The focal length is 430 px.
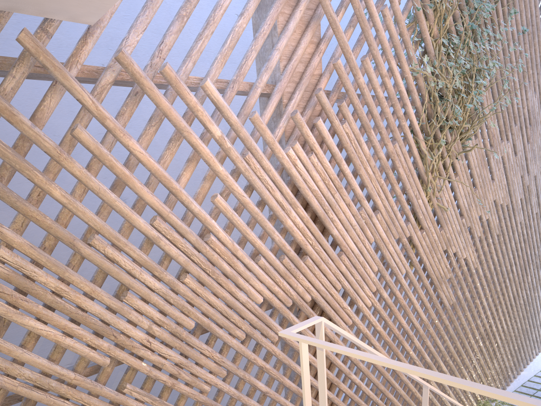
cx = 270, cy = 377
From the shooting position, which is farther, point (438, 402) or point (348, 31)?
point (438, 402)

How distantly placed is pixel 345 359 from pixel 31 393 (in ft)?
5.08

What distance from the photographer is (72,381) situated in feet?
3.93

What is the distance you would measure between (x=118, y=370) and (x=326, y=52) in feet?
9.70

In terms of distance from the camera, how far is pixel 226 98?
142cm

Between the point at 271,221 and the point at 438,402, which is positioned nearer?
the point at 271,221

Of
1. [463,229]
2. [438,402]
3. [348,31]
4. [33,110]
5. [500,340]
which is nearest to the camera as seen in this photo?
[348,31]

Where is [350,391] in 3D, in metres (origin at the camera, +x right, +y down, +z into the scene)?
(0.42, 0.07, 2.27)

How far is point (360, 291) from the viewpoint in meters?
2.12

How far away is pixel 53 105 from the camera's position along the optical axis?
1072 millimetres

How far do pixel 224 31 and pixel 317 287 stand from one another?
2197 millimetres

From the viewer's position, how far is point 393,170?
2.21m

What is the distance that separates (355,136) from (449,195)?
103 cm

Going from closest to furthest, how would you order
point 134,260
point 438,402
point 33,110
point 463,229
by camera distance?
point 134,260, point 33,110, point 463,229, point 438,402

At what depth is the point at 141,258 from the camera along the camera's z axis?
1.26m

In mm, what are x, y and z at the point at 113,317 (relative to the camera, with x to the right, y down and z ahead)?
(-449, -172, 1241)

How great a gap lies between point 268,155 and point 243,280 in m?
0.47

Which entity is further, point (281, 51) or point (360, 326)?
point (360, 326)

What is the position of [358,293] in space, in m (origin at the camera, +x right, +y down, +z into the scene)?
(0.43, -0.41, 2.13)

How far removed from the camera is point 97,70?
117 centimetres

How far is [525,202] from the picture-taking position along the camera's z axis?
145 inches

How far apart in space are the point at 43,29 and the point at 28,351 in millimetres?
759

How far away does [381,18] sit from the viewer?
2.28m
